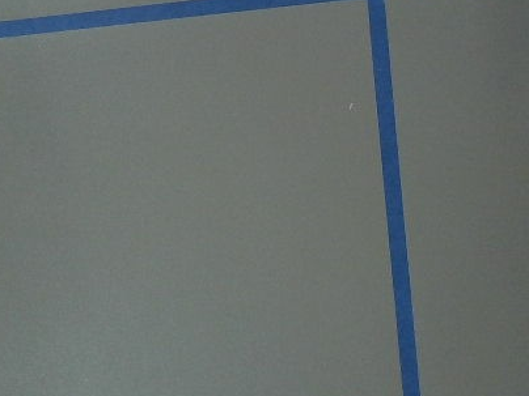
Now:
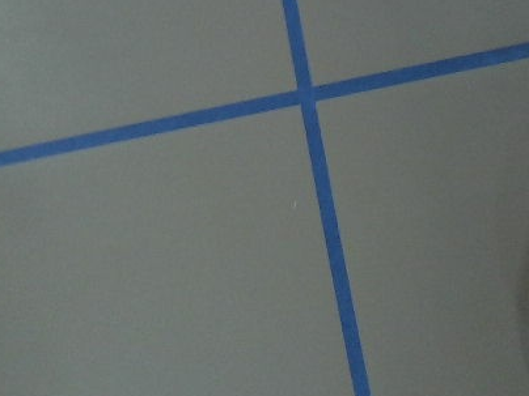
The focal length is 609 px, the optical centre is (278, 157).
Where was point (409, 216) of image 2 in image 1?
[475, 131]
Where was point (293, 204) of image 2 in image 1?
[349, 107]
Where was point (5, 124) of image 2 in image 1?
out of view
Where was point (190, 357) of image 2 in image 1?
[222, 260]
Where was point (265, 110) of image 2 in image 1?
[327, 0]
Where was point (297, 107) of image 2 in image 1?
[364, 0]
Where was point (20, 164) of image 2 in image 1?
[49, 36]
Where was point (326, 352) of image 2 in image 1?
[369, 267]
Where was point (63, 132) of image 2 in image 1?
[99, 5]
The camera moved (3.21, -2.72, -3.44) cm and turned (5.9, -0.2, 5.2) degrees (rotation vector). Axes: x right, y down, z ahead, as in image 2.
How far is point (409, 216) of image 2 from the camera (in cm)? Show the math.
Same point in image 1: (475, 131)
Lens distortion: small
With the camera's turn undone = (475, 131) rotated by (-5.9, 0.2, -5.2) degrees = (477, 176)
Parallax in x = 477 - 409 = 68 px
Pixels from centre = 477 - 278 = 199 px
Depth = (focal length × move right - pixels from centre × move ahead) / parallax = (609 × 3.21 - 199 × (-3.44)) / 68 = (1954.89 - (-684.56)) / 68 = 2639.45 / 68 = 38.8 cm
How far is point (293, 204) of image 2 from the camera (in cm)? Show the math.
Same point in image 1: (349, 107)
Lens distortion: small
With the camera's turn undone = (349, 107) rotated by (-5.9, 0.2, -5.2) degrees = (349, 163)
Parallax in x = 349 - 293 = 56 px
Pixels from centre = 349 - 278 = 71 px
Depth = (focal length × move right - pixels from centre × move ahead) / parallax = (609 × 3.21 - 71 × (-3.44)) / 56 = (1954.89 - (-244.24)) / 56 = 2199.13 / 56 = 39.3 cm
